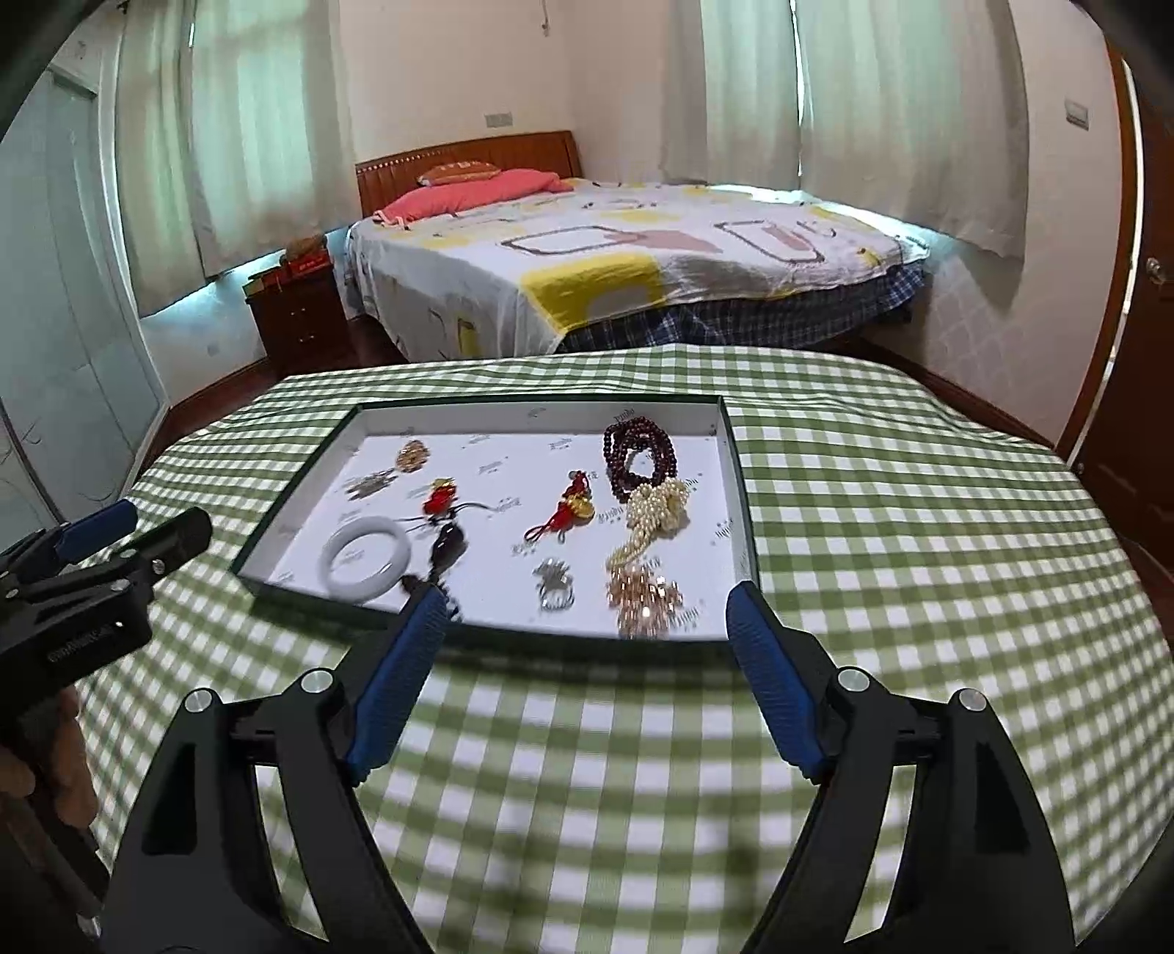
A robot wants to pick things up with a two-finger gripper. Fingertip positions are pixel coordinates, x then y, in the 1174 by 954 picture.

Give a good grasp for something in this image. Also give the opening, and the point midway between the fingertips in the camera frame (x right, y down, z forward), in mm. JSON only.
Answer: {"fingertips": [[420, 498], [470, 495]], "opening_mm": 40, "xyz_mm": [-105, 17, 323]}

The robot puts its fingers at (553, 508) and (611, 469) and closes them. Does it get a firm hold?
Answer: No

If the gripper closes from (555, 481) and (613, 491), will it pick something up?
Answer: Yes

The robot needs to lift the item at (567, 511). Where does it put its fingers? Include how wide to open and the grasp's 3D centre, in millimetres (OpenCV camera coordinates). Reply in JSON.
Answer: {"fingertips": [[566, 536], [588, 473]], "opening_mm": 62, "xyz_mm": [-6, 20, 306]}

